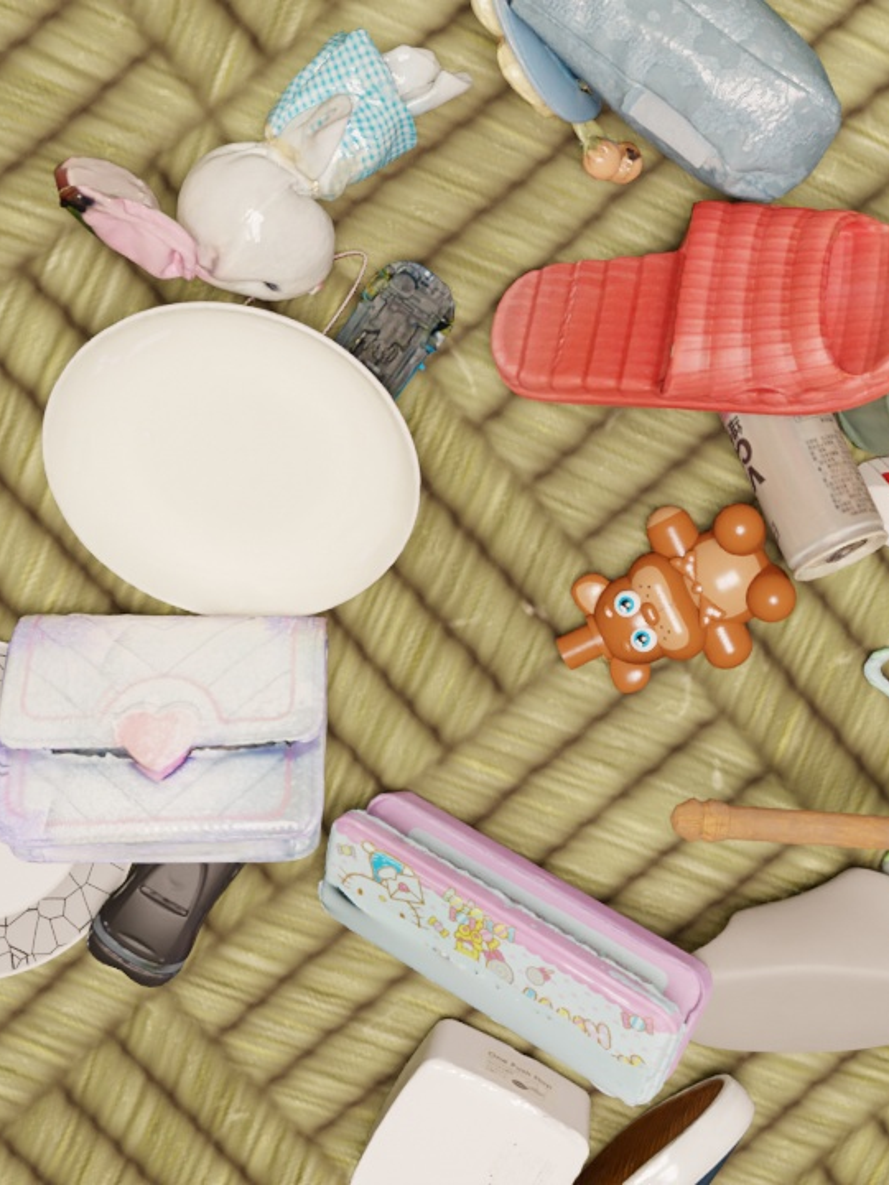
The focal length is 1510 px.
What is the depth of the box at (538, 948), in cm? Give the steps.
Endpoints: (329, 834), (687, 1045)
Physical span ≈ 21.6 cm
Span in pixels = √((687 − 329)² + (1045 − 834)²) = 416 px
Distance = focal length × physical span ÷ span in pixels = 1510 × 21.6 ÷ 416 = 78.4 cm
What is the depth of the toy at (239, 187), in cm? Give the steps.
Endpoints: (107, 245), (469, 79)
Physical span ≈ 19.7 cm
Span in pixels = √((469 − 107)² + (245 − 79)²) = 398 px
Distance = focal length × physical span ÷ span in pixels = 1510 × 19.7 ÷ 398 = 74.7 cm
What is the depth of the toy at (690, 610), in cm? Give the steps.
Endpoints: (571, 595), (796, 595)
Physical span ≈ 12.0 cm
Span in pixels = 796 − 571 = 225 px
Distance = focal length × physical span ÷ span in pixels = 1510 × 12.0 ÷ 225 = 80.5 cm
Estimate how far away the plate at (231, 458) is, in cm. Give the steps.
Endpoints: (43, 458), (419, 460)
Physical span ≈ 18.9 cm
Span in pixels = √((419 − 43)² + (460 − 458)²) = 376 px
Distance = focal length × physical span ÷ span in pixels = 1510 × 18.9 ÷ 376 = 75.9 cm
